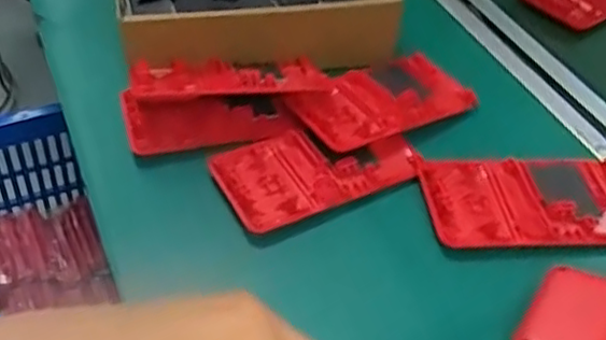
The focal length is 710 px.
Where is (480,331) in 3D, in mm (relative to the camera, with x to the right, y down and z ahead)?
(87, 80, 366)

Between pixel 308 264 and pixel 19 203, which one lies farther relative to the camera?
pixel 19 203

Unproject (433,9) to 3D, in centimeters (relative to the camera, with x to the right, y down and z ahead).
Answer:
(11.2, -14.1, 62.6)

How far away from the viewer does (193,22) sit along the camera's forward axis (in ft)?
1.45

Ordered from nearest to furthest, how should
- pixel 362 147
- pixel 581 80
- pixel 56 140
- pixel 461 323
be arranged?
pixel 461 323 < pixel 362 147 < pixel 581 80 < pixel 56 140

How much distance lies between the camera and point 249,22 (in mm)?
450

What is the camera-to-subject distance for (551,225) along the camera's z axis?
0.41m

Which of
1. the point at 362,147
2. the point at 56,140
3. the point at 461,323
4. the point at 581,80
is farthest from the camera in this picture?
the point at 56,140

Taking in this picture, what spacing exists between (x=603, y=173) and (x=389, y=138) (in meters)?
0.12

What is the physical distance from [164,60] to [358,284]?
0.19 m

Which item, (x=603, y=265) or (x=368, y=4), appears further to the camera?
(x=368, y=4)

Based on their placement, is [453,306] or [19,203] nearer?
[453,306]

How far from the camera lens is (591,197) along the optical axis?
1.382 ft

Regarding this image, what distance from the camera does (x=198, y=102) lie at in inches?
17.08

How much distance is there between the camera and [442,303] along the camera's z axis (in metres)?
0.38

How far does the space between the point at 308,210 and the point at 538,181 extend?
13.7 cm

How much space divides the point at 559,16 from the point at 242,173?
0.30 meters

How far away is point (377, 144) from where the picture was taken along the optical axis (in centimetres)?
43.4

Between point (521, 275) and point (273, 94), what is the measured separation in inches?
6.95

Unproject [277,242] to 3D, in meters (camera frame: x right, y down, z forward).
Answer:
(-0.015, 0.040, 0.392)

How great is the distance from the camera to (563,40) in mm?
552

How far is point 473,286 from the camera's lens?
15.12 inches

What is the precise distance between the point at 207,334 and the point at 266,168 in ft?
0.72
